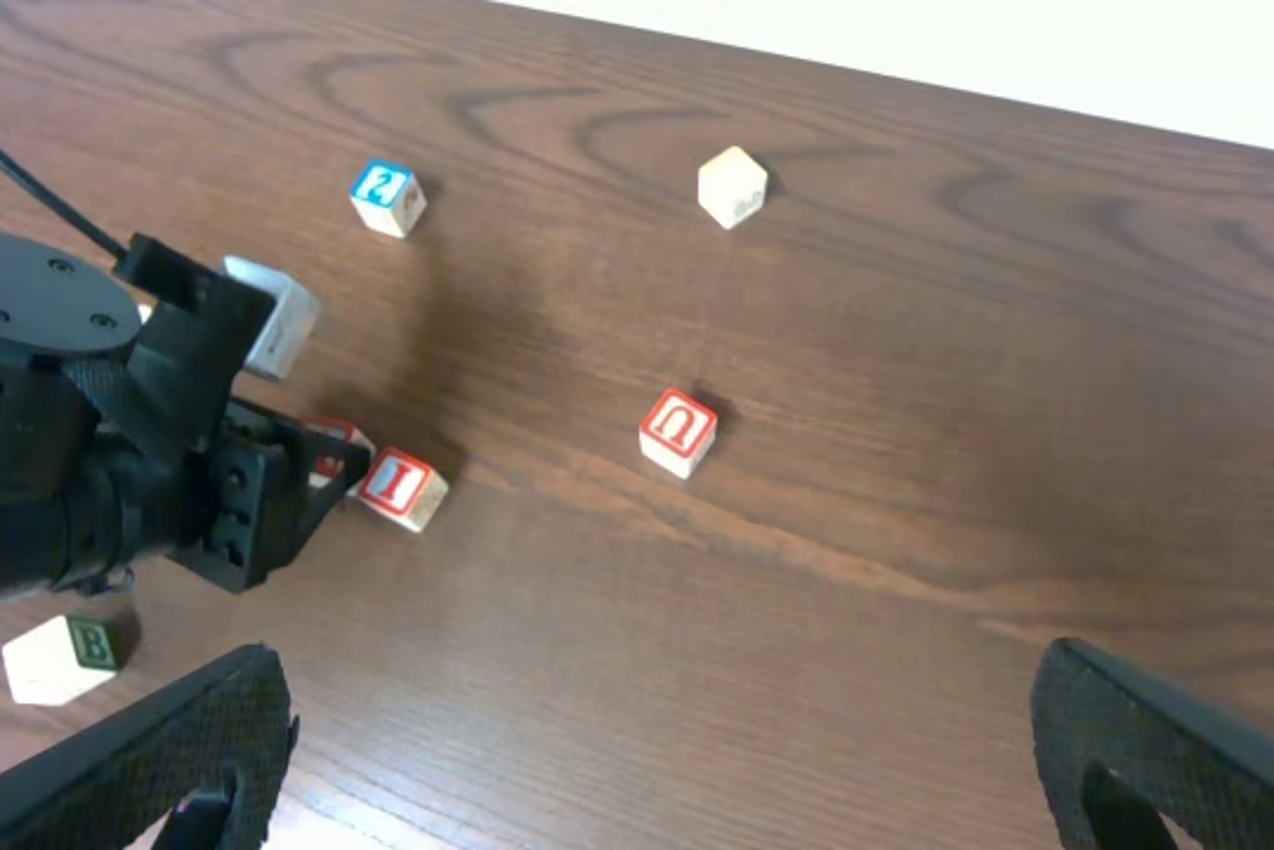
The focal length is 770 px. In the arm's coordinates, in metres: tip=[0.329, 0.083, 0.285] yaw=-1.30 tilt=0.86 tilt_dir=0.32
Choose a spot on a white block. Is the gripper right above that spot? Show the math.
White block: at (60, 659)
Going straight down, the gripper lands at: (680, 754)
Offset right in the picture ≈ -0.294 m
Offset up in the picture ≈ 0.037 m
Picture right, in the arm's axes = (cos(yaw), sin(yaw)) = (cos(-1.30), sin(-1.30)) = (0.267, -0.964)
Picture up, in the arm's axes = (-sin(yaw), cos(yaw)) = (0.964, 0.267)
Move = offset right × picture right + offset up × picture up = -0.294 × (0.267, -0.964) + 0.037 × (0.964, 0.267) = (-0.043, 0.293) m
New position = tip + move = (0.329, 0.083) + (-0.043, 0.293) = (0.286, 0.376) m
Distance to move = √((-0.043)² + 0.293²) = 0.296 m
Lined up (within 0.02 m)? 0.296 ≥ 0.02, so no
